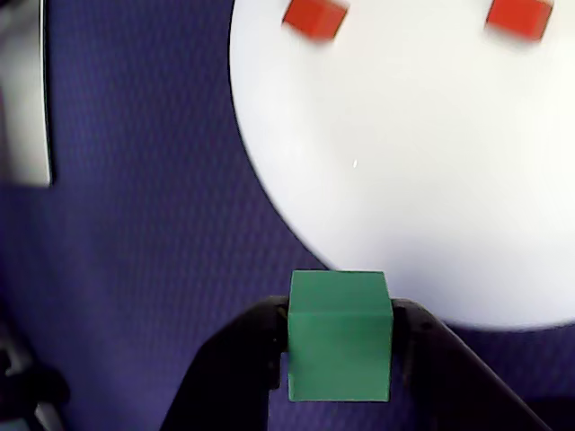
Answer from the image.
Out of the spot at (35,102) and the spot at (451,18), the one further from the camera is the spot at (35,102).
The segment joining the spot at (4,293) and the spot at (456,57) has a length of 60.6cm.
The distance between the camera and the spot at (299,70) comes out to 24.2cm.
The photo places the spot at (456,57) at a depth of 21.0cm.
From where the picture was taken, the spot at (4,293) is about 51.7cm away.
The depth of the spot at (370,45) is 22.9cm.
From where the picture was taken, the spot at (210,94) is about 27.7cm away.
